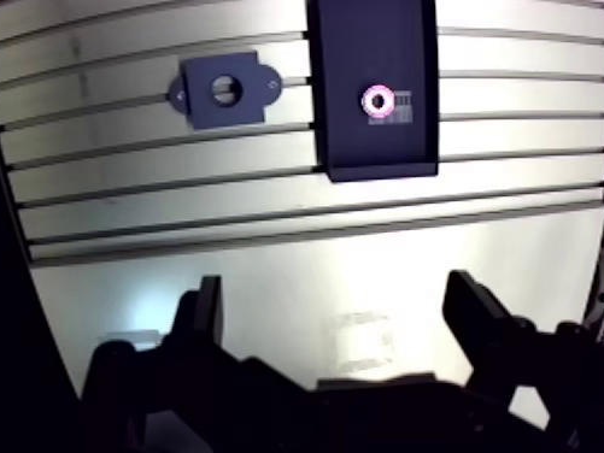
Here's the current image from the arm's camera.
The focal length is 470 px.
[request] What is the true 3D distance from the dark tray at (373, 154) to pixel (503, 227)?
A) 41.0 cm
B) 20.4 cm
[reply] B
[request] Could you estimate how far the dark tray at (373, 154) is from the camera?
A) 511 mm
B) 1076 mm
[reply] A
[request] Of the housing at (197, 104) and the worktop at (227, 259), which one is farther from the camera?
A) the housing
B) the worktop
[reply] B
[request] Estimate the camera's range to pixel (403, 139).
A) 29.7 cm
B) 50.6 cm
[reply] B
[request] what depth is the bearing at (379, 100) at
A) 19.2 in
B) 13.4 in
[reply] A
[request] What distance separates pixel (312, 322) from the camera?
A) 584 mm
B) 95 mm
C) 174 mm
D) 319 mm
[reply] A
